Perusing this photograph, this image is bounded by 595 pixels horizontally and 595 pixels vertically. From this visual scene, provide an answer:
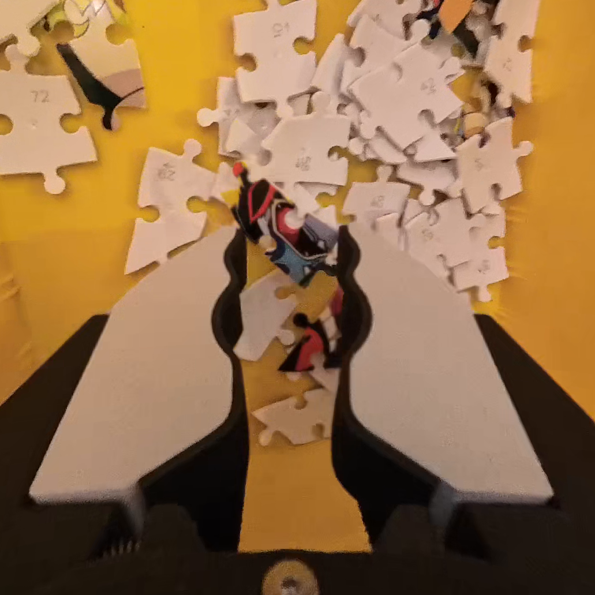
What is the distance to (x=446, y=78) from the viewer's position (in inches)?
5.92

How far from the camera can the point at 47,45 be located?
0.12 meters

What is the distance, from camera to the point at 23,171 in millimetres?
130

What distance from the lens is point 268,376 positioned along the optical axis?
17.8 cm

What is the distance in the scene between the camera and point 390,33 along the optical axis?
0.471 feet

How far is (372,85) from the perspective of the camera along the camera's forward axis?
145mm

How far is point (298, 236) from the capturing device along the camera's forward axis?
0.426 feet

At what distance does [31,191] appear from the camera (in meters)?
0.14

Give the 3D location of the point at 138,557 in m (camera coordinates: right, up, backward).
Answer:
(-0.018, -0.029, -0.053)

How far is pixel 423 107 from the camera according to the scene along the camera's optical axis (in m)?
0.15

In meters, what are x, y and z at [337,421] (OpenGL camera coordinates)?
(0.006, -0.019, -0.075)
